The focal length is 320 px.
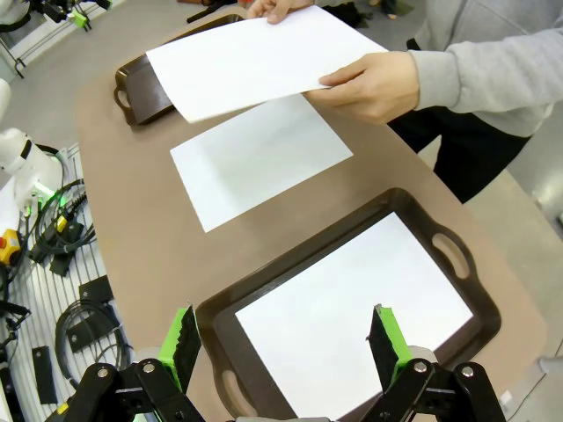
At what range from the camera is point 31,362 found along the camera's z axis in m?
0.58

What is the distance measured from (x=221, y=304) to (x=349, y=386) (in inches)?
8.85

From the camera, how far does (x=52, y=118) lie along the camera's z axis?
6.787 ft

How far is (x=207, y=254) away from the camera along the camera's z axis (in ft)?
1.67

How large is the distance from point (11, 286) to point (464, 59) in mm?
1161

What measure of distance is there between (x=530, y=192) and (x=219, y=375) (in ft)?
6.18

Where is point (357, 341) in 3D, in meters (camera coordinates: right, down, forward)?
(0.106, 0.177, 0.419)

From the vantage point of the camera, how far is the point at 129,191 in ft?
1.92

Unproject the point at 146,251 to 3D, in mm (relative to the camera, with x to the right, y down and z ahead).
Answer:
(-241, 60, 525)

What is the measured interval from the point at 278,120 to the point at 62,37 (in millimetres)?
4006

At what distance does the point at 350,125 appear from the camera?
23.20 inches

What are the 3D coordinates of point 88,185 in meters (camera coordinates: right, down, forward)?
(-0.428, -0.069, 0.606)

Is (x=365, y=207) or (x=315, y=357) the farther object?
(x=365, y=207)

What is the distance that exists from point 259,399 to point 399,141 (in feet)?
1.65

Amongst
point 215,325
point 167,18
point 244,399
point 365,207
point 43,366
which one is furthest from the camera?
point 167,18

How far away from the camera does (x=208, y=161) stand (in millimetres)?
588

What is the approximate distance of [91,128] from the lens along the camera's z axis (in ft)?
2.25

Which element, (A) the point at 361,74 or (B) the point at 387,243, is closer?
(A) the point at 361,74

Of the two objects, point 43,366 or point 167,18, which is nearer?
point 43,366

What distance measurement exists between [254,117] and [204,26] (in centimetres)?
41.1

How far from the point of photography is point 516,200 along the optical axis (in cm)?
143.3

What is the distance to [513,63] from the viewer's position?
0.29 metres

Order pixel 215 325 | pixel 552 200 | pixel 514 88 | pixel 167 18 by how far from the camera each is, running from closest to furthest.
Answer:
pixel 514 88, pixel 215 325, pixel 552 200, pixel 167 18
